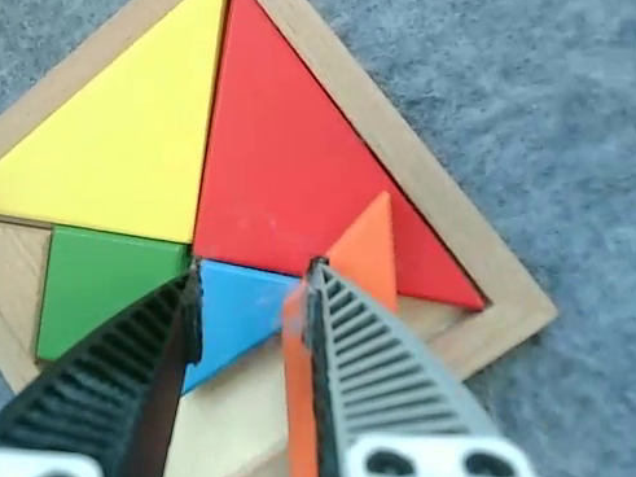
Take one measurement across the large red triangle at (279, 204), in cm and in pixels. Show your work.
Actual size ≈ 4.5 cm
Opposite edges: (212, 257), (363, 141)
Size in the image = √((363 - 212)² + (257 - 141)²) = 190 px
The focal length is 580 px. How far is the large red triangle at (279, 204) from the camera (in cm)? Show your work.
Depth = focal length × actual size / size in the image = 580 × 4.5 / 190 = 13.7 cm
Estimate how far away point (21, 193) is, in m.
0.152
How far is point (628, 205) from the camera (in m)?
0.131
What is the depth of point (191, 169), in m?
0.143
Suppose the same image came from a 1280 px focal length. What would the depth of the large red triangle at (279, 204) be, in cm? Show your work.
Depth = focal length × actual size / size in the image = 1280 × 4.5 / 190 = 30.3 cm
